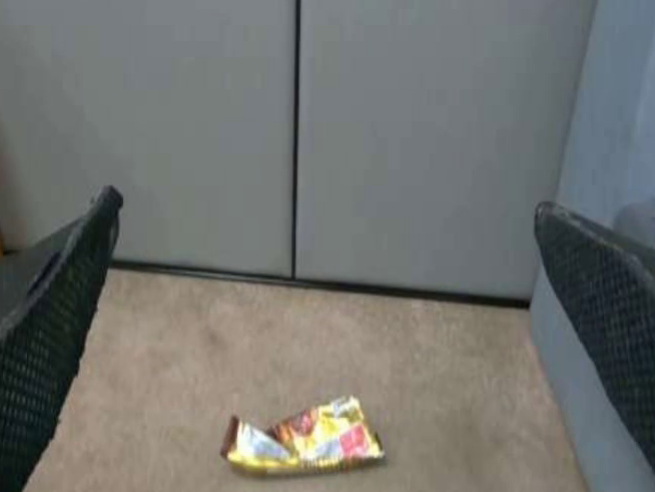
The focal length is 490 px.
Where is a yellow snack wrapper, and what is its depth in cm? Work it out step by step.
Position in the image: (304, 439)
Opposite edges: (223, 454), (371, 428)
Span in pixels = sqrt((371 - 223)^2 + (454 - 428)^2) = 150 px
True span ≈ 18.8 cm
Distance from the camera = focal length * true span / span in pixels = 490 * 18.8 / 150 = 61.4 cm
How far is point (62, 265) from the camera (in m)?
0.093
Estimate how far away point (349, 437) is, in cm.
61.6
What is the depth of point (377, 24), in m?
0.701
